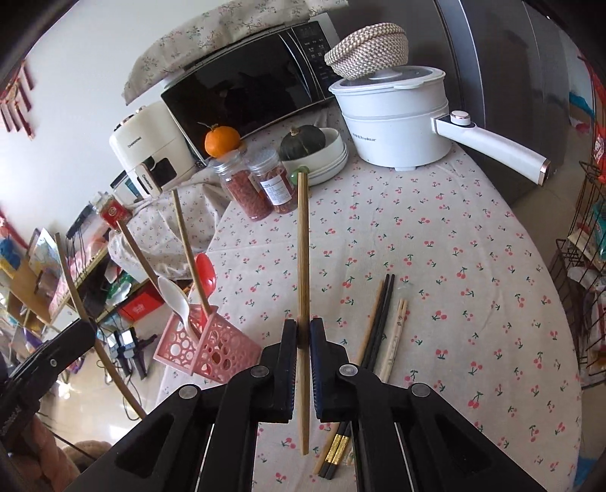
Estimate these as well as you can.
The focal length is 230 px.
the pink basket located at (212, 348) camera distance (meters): 0.212
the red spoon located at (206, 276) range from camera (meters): 0.207
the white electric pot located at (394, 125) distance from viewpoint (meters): 0.315
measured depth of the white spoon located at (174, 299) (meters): 0.228
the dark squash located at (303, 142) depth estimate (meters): 0.417
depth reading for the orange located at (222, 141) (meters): 0.425
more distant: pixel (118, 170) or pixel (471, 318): pixel (118, 170)
